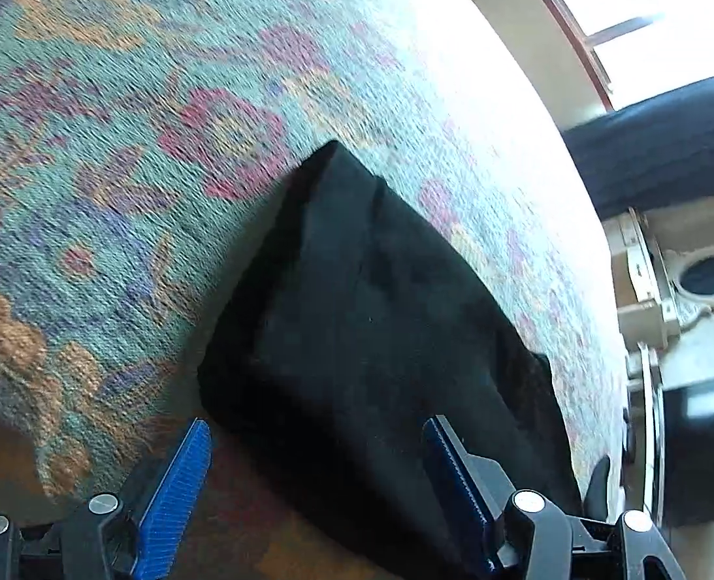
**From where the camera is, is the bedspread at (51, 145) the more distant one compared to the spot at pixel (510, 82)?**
nope

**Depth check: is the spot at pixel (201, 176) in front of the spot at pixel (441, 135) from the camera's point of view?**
yep

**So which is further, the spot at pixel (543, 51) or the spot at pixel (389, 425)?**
the spot at pixel (543, 51)

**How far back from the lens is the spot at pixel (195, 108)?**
182 millimetres

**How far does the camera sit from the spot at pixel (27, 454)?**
90 millimetres

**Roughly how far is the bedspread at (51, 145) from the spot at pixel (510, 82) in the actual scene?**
1111 millimetres

